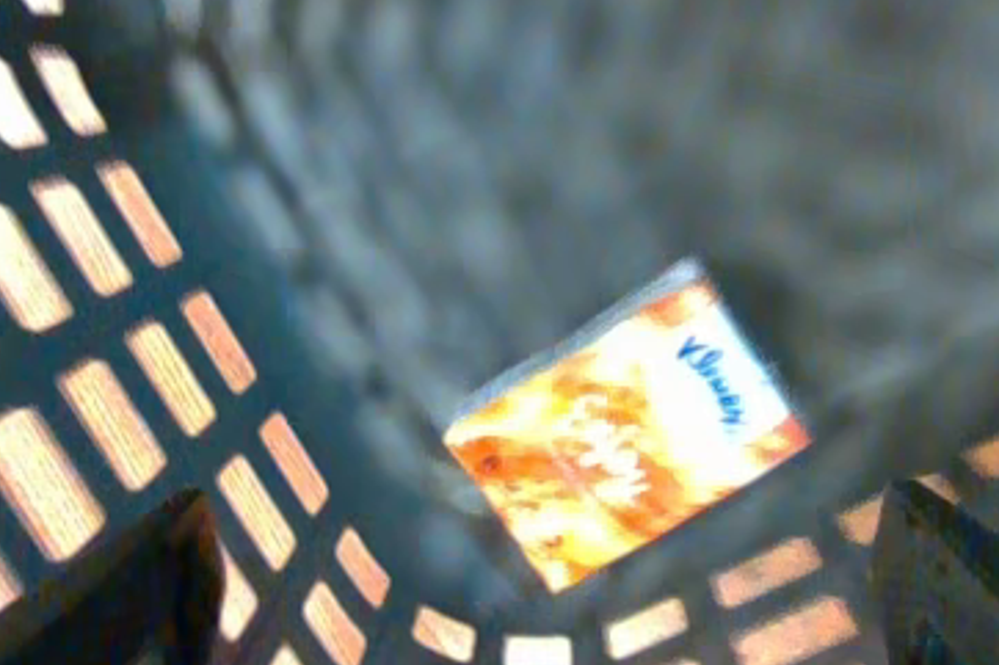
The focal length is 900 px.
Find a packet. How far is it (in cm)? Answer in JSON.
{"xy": [622, 431], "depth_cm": 22.0}
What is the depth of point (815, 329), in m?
0.243
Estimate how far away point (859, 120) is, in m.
0.234
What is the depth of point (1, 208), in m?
0.176
